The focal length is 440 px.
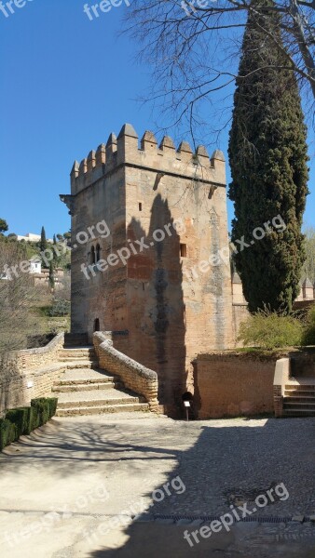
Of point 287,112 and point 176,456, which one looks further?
point 287,112

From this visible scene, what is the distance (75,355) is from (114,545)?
1194cm

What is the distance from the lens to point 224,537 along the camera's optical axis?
417cm

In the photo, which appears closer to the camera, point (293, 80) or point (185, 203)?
point (293, 80)

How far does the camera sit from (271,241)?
16.6 meters

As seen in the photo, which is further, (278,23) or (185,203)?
(185,203)

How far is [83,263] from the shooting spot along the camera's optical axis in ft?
70.2

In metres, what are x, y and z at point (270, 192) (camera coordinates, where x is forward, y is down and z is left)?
(16.94, -3.34, -4.34)

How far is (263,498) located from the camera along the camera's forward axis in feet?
16.5

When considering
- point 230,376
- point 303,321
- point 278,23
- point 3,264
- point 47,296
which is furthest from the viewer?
point 47,296

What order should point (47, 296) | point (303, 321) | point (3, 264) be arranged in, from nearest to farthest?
point (303, 321)
point (3, 264)
point (47, 296)

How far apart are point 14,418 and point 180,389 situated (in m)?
11.2

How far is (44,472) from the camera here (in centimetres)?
647

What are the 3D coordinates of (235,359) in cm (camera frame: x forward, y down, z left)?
(1378, 251, -242)

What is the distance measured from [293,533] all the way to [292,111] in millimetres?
16168

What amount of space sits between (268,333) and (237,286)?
9.66 m

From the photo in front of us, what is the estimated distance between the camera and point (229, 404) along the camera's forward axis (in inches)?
542

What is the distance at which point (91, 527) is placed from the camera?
14.8ft

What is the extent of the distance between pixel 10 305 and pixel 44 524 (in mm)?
18550

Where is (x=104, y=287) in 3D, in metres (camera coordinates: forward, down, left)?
(19.14, 0.38, 2.28)

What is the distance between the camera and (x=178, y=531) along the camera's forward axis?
4.32 m

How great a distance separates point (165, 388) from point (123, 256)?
226 inches

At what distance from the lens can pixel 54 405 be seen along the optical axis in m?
10.6
